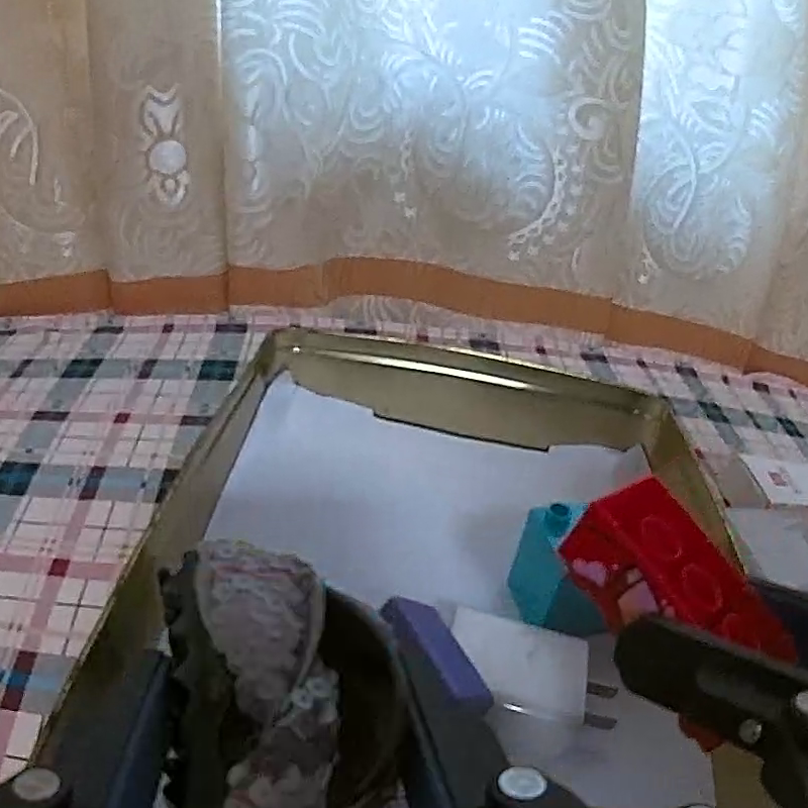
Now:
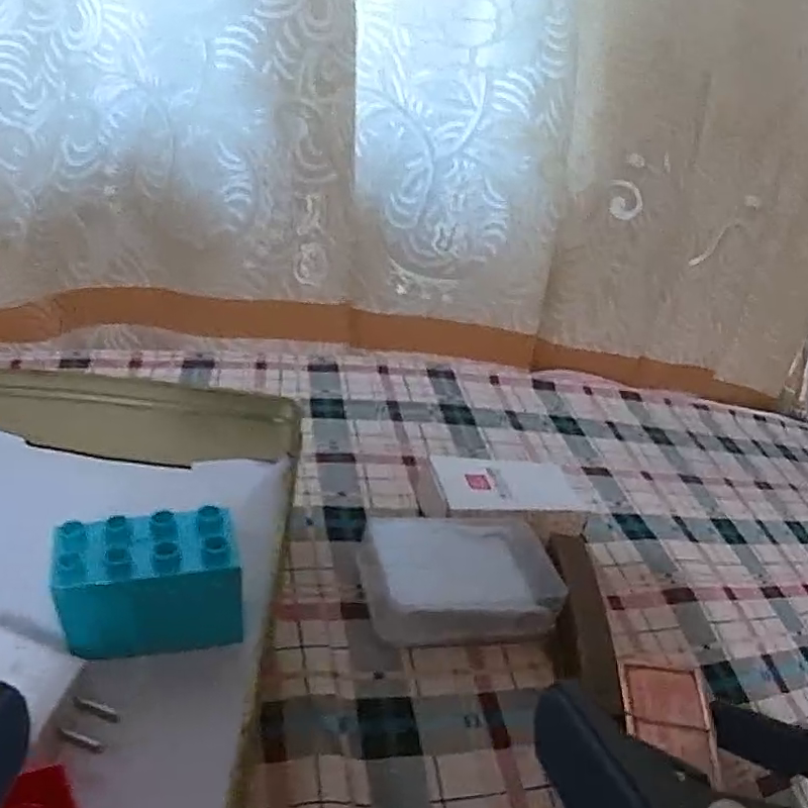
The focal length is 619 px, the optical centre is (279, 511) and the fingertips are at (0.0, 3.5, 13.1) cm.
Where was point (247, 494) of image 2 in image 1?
[612, 480]
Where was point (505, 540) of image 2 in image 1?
[803, 531]
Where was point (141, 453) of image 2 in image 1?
[498, 433]
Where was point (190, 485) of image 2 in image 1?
[551, 467]
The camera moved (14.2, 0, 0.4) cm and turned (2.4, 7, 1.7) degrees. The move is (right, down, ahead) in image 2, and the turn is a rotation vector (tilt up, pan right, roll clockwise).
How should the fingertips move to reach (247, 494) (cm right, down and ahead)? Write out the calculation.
Match in image 1: (612, 480)
Lens distortion: too large to triangulate
Estimated depth ~ 28.3 cm
Right of the camera = (x - centre x) * depth / focal length = (247 - 279) * 28.3 / 619 = -1.5 cm
Down from the camera = (y - centre y) * depth / focal length = (494 - 511) * 28.3 / 619 = -0.8 cm
From the fingertips = (right, down, depth) - fingertips = (-1.5, -0.8, 28.3) - (0.0, 3.5, 13.1) = (-1.5, -4.3, 15.2) cm
If I closed now, would that point be between the fingertips? no
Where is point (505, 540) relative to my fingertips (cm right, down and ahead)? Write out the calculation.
Match in image 1: (803, 531)
Lens distortion: too large to triangulate
Estimated depth ~ 25.2 cm
Right of the camera ~ 9.7 cm
Down from the camera ~ 1.2 cm
From the fingertips = (right, down, depth) - fingertips = (9.7, 1.2, 25.2) - (0.0, 3.5, 13.1) = (9.7, -2.3, 12.1) cm
If I closed now, would that point be between the fingertips? no
